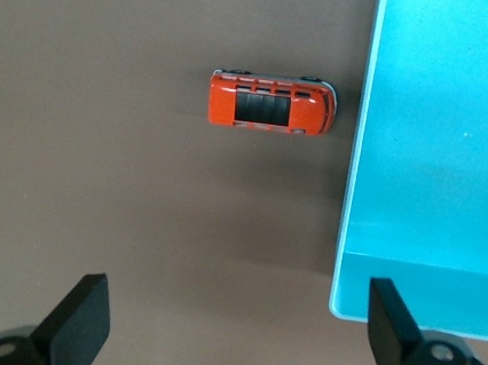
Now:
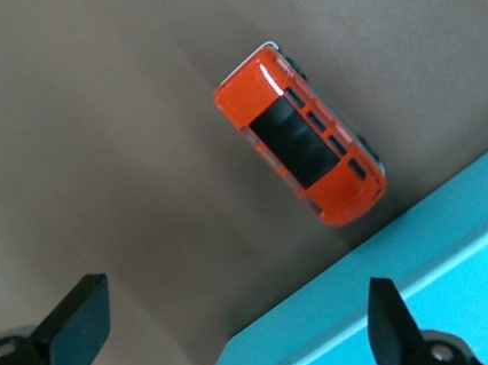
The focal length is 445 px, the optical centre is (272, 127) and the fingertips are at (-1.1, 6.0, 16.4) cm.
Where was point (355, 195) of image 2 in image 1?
[314, 107]
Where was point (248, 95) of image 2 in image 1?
[222, 105]
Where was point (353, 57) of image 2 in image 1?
[262, 42]
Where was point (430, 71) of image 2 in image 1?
[306, 14]
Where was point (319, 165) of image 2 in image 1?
[281, 109]
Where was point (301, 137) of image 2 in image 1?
[263, 103]
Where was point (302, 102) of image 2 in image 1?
[249, 86]
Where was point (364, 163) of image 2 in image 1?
[306, 88]
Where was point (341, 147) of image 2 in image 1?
[287, 91]
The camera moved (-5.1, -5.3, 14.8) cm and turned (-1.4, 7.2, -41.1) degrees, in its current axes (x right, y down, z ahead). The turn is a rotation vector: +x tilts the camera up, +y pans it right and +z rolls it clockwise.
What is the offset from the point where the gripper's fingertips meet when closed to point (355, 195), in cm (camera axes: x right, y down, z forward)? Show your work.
In image 1: (314, 107)
Lens distortion: small
With the camera's turn undone = (314, 107) rotated by (1.4, -7.2, 41.1) degrees = (269, 110)
Shift in x = 269 - 355 = -86 px
Pixels from centre = 269 - 272 = -3 px
Depth = (focal length * move right - pixels from centre * move ahead) / shift = (445 * (-5.1) - (-3) * 14.8) / (-86) = (-2269.5 - (-44.4)) / (-86) = -2225.1 / (-86) = 25.9 cm
Right of the camera = (x - centre x) * depth / focal length = (355 - 272) * 25.9 / 445 = 4.8 cm
Down from the camera = (y - centre y) * depth / focal length = (195 - 127) * 25.9 / 445 = 4.0 cm
From the fingertips = (right, down, depth) - fingertips = (4.8, 4.0, 25.9) - (-1.1, 6.0, 16.4) = (5.9, -2.0, 9.5) cm
Between the fingers? no
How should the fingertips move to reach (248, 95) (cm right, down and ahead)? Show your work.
In image 1: (222, 105)
Lens distortion: small
With the camera's turn undone = (222, 105) rotated by (1.4, -7.2, 41.1) degrees = (200, 47)
Shift in x = 200 - 248 = -48 px
Pixels from centre = 200 - 272 = -72 px
Depth = (focal length * move right - pixels from centre * move ahead) / shift = (445 * (-5.1) - (-72) * 14.8) / (-48) = (-2269.5 - (-1065.6)) / (-48) = -1203.9 / (-48) = 25.1 cm
Right of the camera = (x - centre x) * depth / focal length = (248 - 272) * 25.1 / 445 = -1.4 cm
Down from the camera = (y - centre y) * depth / focal length = (95 - 127) * 25.1 / 445 = -1.8 cm
From the fingertips = (right, down, depth) - fingertips = (-1.4, -1.8, 25.1) - (-1.1, 6.0, 16.4) = (-0.3, -7.8, 8.7) cm
Between the fingers? no
